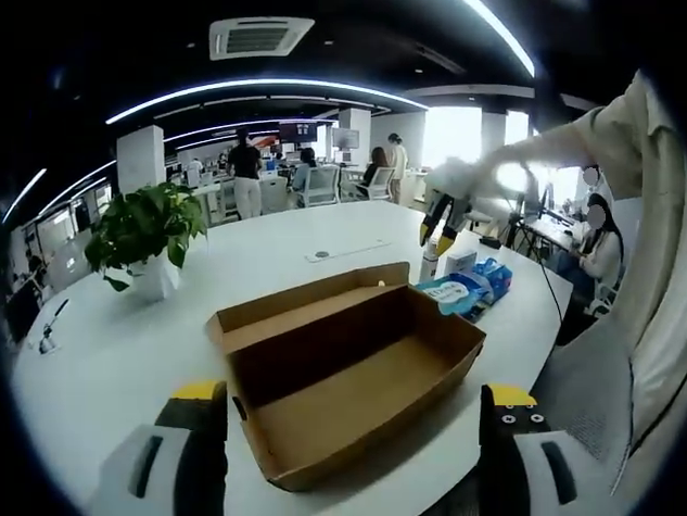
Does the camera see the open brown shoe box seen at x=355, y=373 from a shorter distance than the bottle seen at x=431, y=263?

yes

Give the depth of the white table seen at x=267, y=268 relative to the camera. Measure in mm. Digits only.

593

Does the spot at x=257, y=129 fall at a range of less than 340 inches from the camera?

yes

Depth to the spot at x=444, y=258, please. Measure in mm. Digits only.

660

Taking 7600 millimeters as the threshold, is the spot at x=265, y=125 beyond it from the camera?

no

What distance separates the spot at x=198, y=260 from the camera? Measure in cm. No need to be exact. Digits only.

66

